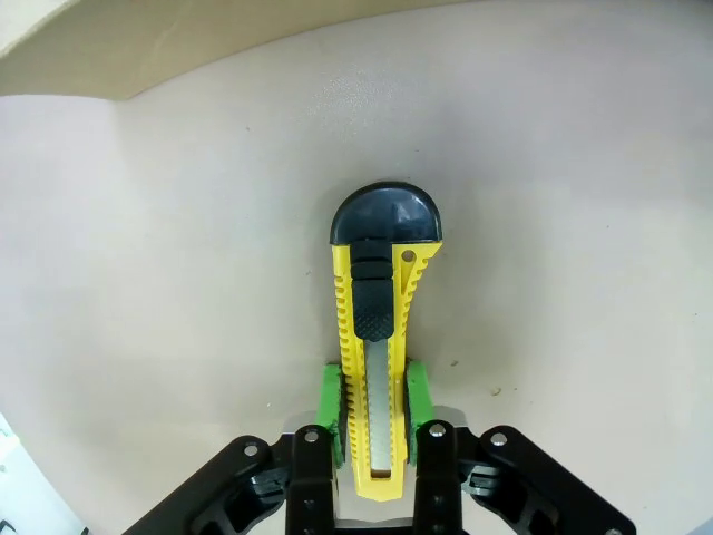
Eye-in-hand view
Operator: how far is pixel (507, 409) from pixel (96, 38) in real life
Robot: 202mm
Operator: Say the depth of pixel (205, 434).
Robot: 175mm
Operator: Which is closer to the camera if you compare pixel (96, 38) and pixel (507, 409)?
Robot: pixel (96, 38)
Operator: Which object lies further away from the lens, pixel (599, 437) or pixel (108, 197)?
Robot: pixel (599, 437)
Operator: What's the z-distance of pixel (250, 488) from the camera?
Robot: 92mm
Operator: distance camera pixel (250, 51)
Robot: 122mm
